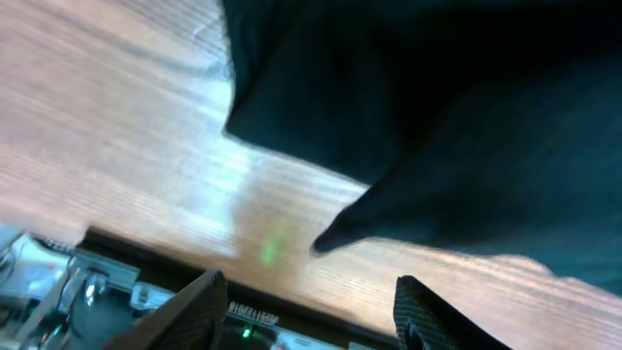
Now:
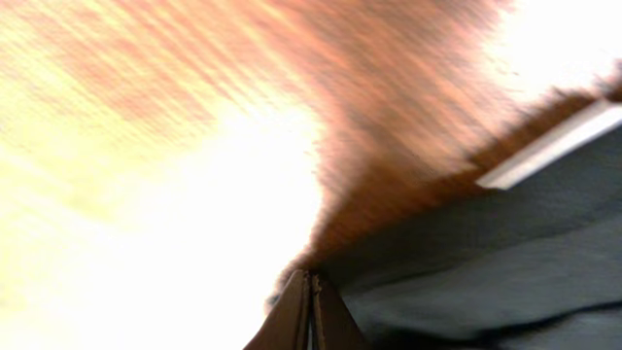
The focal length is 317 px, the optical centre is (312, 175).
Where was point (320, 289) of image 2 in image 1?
on the gripper
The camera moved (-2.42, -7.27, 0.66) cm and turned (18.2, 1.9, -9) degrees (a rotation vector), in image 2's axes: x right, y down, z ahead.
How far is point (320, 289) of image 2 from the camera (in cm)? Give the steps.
Same point in image 1: it moves with the camera, so can't triangulate
Estimated depth ≈ 7.9 cm
